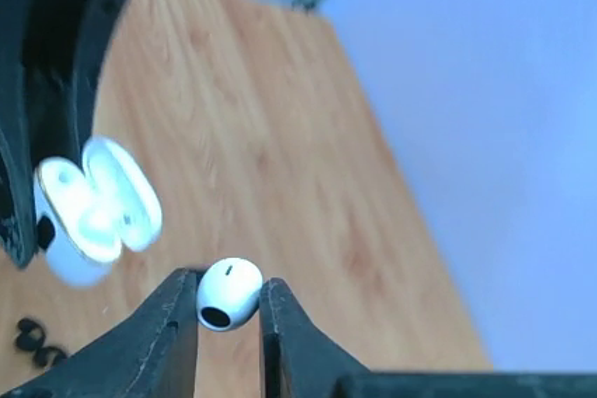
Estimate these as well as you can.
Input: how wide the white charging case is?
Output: It's about 5.0 centimetres across.
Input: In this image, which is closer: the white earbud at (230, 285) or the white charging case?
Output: The white earbud, it seems.
